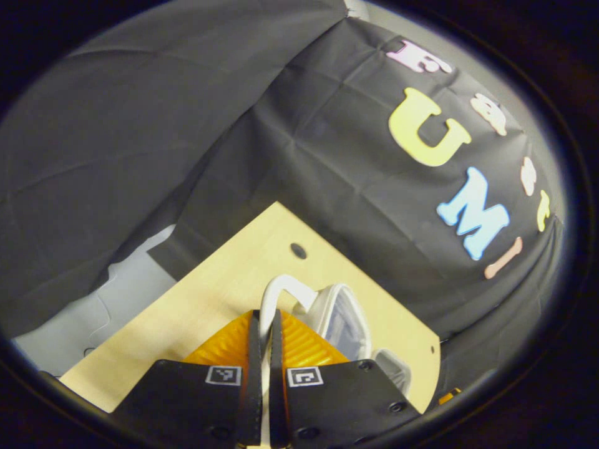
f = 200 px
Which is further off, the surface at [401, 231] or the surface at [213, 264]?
the surface at [401, 231]
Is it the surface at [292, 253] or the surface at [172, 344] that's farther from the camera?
the surface at [292, 253]
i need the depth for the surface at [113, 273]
approximately 32.4 in
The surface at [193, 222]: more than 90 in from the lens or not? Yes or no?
no
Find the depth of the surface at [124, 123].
approximately 13.4 in
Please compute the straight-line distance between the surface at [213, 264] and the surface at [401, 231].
approximately 32.6 in
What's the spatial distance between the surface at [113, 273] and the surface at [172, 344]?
approximately 45.9 in
